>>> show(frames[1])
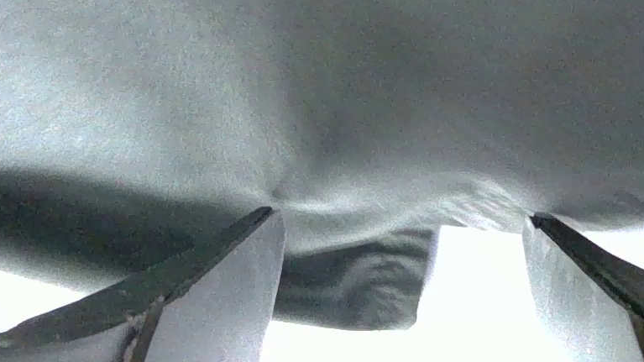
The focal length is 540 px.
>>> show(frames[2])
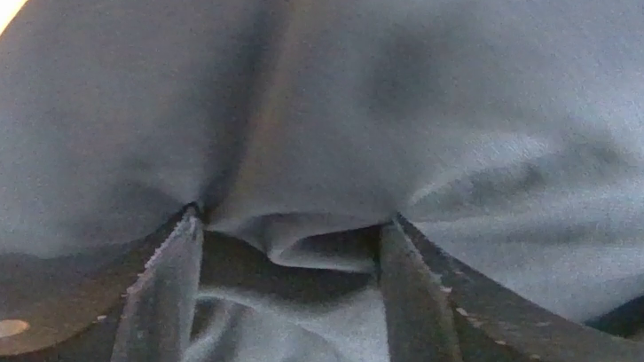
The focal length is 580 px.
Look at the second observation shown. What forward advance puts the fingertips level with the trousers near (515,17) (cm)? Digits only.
1.0

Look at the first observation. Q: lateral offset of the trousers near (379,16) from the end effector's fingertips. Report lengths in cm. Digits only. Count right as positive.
-0.4

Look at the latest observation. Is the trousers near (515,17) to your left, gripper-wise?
no

